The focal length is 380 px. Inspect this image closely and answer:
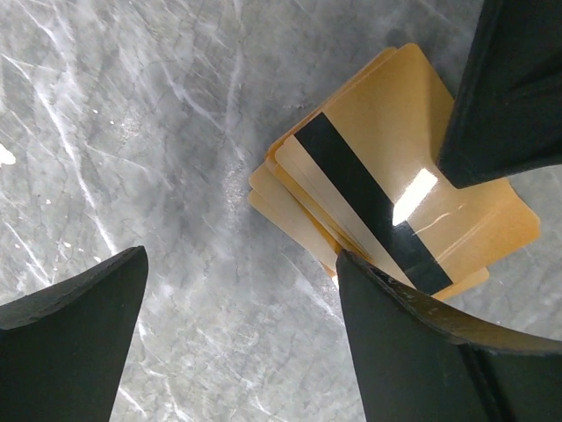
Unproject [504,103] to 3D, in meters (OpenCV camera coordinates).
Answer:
(0.059, -0.029, 0.105)

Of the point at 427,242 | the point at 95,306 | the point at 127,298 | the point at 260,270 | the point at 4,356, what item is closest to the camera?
the point at 4,356

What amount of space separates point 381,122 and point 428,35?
33 millimetres

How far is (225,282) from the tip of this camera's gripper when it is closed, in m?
0.033

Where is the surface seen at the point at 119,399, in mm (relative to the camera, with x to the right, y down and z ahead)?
(-94, 110, 213)

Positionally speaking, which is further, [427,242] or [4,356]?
[427,242]

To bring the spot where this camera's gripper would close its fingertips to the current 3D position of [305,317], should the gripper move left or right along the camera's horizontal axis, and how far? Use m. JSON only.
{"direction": "right", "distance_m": 0.027}

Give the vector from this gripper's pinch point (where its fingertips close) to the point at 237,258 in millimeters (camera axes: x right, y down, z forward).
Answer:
(-4, 3, 21)

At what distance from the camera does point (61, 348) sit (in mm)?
81

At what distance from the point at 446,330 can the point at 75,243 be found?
16.4 centimetres

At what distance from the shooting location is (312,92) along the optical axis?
14.0 centimetres

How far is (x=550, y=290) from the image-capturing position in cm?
16.3

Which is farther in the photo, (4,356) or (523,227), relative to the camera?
(523,227)

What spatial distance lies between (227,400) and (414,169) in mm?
157

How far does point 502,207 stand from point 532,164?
0.032 m

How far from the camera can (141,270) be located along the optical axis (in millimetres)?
140

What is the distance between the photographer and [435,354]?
2.77 inches

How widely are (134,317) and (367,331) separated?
0.081 metres

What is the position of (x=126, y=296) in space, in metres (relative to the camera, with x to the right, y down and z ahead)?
(-0.052, 0.029, 0.124)

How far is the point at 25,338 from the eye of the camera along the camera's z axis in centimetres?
6.8

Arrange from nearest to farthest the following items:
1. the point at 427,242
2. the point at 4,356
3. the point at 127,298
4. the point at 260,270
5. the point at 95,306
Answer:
the point at 4,356
the point at 95,306
the point at 127,298
the point at 427,242
the point at 260,270

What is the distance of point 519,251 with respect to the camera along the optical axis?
15.8 cm

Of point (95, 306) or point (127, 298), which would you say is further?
point (127, 298)

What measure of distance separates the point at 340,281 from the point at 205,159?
0.072 m

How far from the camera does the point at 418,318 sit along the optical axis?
8.3 cm

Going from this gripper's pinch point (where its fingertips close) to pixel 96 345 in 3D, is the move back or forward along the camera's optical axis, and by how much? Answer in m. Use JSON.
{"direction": "back", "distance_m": 0.048}

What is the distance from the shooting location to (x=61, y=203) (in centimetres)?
16.6
